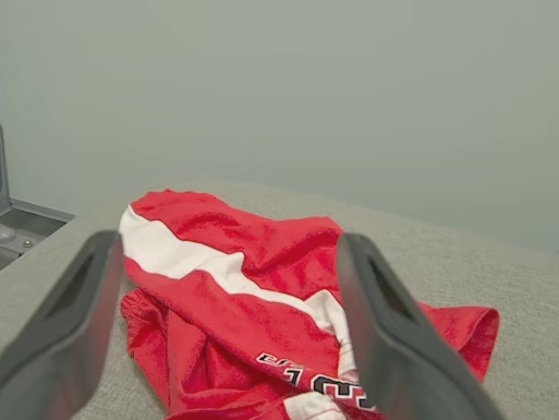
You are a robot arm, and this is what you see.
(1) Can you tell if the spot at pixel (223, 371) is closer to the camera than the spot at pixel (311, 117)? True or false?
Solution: true
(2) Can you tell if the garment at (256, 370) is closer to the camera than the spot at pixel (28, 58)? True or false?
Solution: true
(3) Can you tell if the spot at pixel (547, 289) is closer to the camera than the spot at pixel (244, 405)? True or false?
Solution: false
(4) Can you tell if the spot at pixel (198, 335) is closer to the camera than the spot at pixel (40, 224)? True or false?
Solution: true
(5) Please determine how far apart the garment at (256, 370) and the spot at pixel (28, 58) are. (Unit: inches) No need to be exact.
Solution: 33 inches
